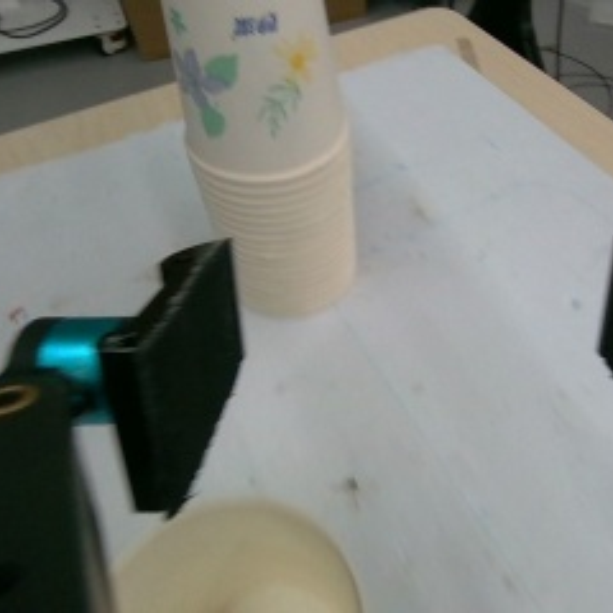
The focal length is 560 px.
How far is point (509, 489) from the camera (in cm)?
24.1
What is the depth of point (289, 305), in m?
0.29
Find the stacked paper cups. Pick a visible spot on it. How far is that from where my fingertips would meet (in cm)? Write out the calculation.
Where the fingertips would meet: at (421, 338), depth: about 11.2 cm
Stacked paper cups: at (264, 141), depth: about 21.3 cm
Ahead = object depth - fingertip depth = 21.3 - 11.2 = 10.1 cm
Right of the fingertips: about -5.2 cm
Down from the fingertips: about -6.9 cm
Total distance = sqrt(ahead^2 + right^2 + down^2) = sqrt(10.1^2 + (-5.2)^2 + (-6.9)^2) = 13.3 cm
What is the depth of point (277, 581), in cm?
17.2
